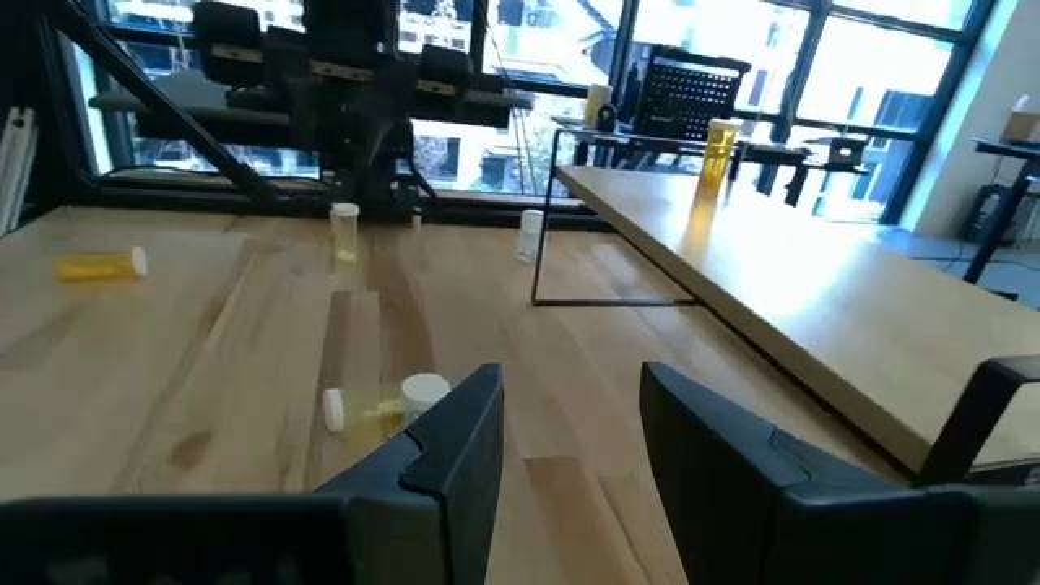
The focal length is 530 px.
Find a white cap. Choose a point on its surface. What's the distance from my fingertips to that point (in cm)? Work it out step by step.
Where the fingertips would meet: pixel (582, 383), depth ≈ 10.9 cm
White cap: pixel (424, 389), depth ≈ 29.4 cm
Ahead = object depth - fingertip depth = 29.4 - 10.9 = 18.5 cm
Right of the fingertips ≈ -7.0 cm
Down from the fingertips ≈ 3.5 cm
Distance = √(ahead² + right² + down²) = √(18.5² + (-7.0)² + 3.5²) = 20.1 cm
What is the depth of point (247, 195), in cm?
66.8
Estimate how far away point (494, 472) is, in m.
0.089
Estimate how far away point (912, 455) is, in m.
0.169
